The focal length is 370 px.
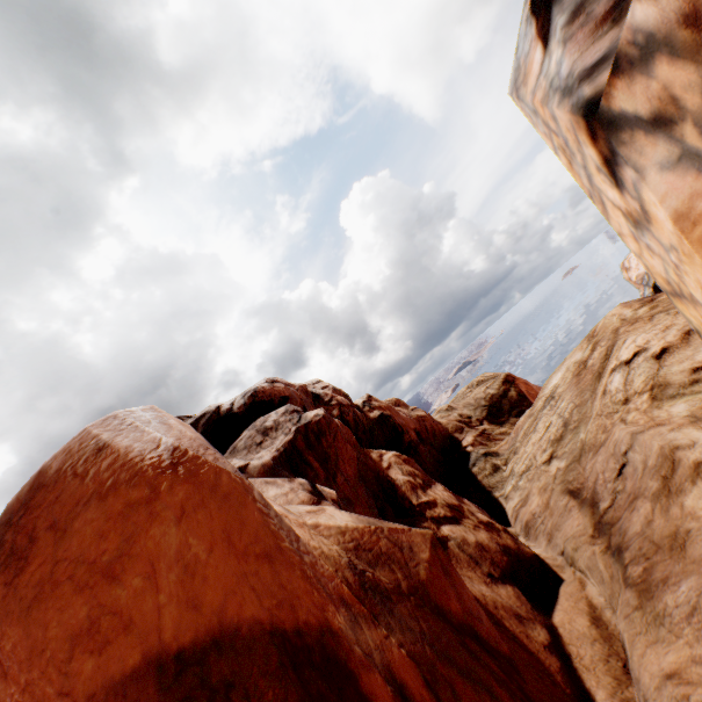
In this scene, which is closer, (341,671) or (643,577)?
(341,671)

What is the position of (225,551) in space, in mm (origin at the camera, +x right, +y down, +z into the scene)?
(-573, 918, 1675)

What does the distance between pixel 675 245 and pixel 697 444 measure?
14.5 ft

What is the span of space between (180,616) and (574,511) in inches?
472

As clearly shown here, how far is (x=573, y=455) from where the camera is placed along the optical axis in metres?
12.2

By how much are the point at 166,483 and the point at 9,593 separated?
3.19 feet

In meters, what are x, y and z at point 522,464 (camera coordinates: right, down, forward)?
(7.09, 4.74, 15.50)

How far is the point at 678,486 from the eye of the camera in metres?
6.90

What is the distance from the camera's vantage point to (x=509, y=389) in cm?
2662

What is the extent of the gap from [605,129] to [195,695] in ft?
21.3

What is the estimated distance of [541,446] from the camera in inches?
579

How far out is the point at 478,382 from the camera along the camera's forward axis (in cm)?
3235

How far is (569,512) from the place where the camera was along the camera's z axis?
10942mm

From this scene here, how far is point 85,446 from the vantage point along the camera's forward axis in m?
2.46

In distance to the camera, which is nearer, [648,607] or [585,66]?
[585,66]

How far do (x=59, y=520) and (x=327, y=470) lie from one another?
27.7 feet

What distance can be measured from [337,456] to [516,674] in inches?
345

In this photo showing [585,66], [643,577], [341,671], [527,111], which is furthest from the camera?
[527,111]

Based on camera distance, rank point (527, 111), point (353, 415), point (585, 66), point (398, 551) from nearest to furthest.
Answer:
point (398, 551) → point (585, 66) → point (527, 111) → point (353, 415)

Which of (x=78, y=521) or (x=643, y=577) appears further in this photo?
(x=643, y=577)

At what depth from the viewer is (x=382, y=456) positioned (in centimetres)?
1498

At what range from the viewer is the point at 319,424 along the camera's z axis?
11.3m

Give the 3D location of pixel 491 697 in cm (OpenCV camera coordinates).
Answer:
(73, 181, 193)
